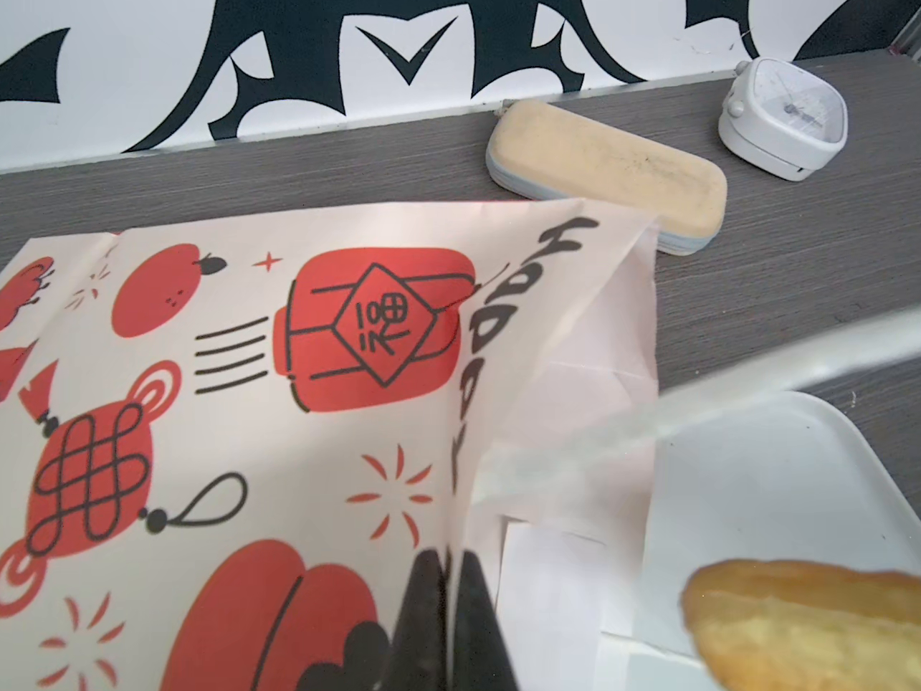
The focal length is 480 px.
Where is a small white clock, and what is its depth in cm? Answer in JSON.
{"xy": [785, 120], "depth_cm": 38.6}
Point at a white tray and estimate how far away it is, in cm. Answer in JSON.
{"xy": [775, 484], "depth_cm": 28.0}
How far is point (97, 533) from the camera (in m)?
0.139
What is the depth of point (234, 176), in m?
0.380
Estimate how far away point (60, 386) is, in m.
0.180
